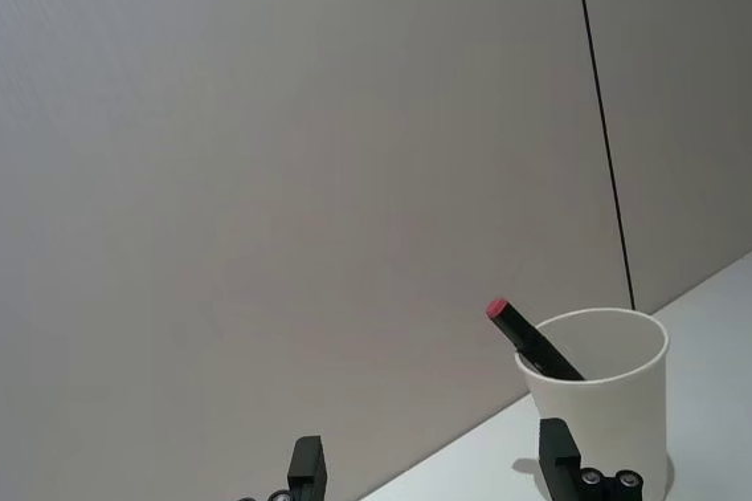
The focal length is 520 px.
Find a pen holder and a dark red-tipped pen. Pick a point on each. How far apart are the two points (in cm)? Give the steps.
Pen holder: at (613, 411), depth ≈ 27.8 cm
Dark red-tipped pen: at (534, 346), depth ≈ 31.7 cm
Difference in the image plane ≈ 4.5 cm
Depth difference = 31.7 - 27.8 = 3.9 cm
Total distance = √(difference in the image plane² + depth difference²) = √(4.5² + 3.9²) = 6.0 cm
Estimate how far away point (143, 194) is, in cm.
31.2
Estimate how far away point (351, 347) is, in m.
0.390
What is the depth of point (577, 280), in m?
0.489
